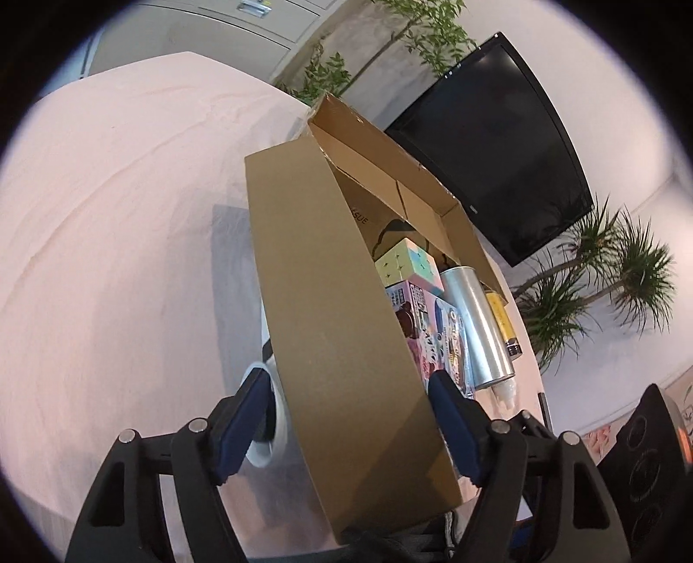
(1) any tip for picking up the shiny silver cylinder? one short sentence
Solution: Close the jaws around its middle so it doesn't roll away.
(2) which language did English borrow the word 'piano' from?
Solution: Italian
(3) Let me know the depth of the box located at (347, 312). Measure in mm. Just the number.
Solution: 118
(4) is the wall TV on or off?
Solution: Off, the screen is black
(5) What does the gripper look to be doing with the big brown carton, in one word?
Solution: Grasping
